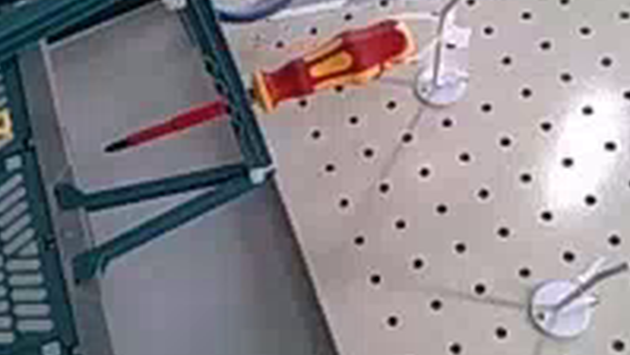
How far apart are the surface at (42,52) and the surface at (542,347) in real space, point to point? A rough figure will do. 36 cm
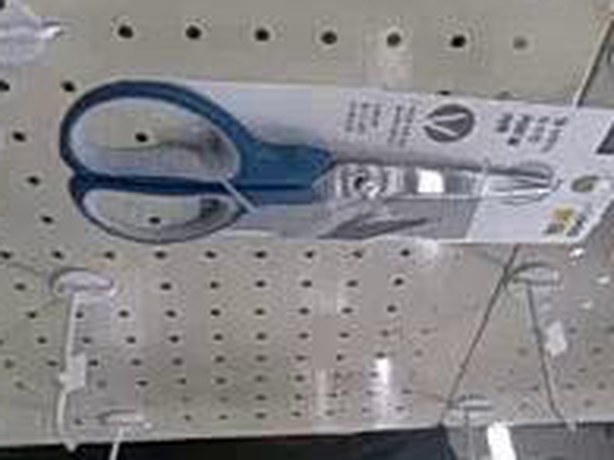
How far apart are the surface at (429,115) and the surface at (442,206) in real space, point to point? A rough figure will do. 5 cm
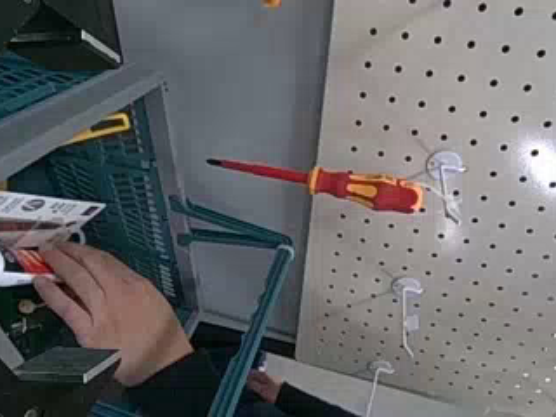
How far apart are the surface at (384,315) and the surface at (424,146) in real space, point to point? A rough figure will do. 25 cm
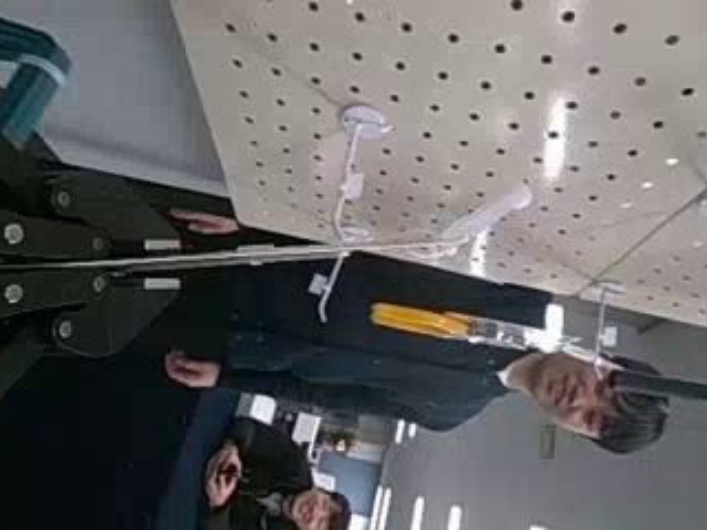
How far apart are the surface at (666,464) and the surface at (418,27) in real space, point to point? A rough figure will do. 240 cm
